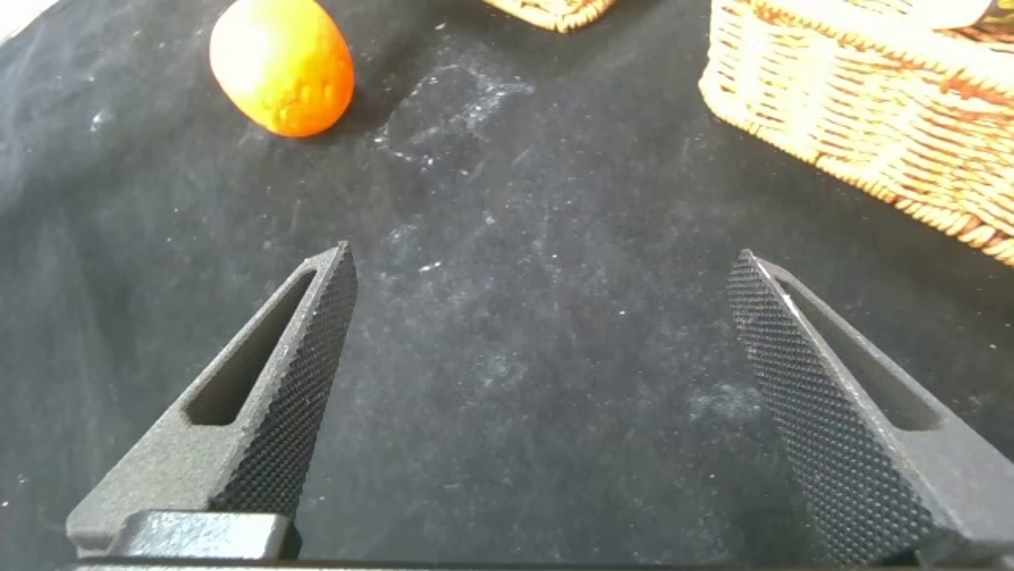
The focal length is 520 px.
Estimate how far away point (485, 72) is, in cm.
29.8
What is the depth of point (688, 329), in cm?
19.7
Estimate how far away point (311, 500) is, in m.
0.213
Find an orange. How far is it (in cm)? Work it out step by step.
Pixel: (279, 49)
Opposite edges: (211, 68), (352, 68)
Size in pixels = 352 − 211 = 141 px
Physical size ≈ 7.5 cm
Distance from the camera = focal length × physical size / size in pixels = 520 × 7.5 / 141 = 27.7 cm
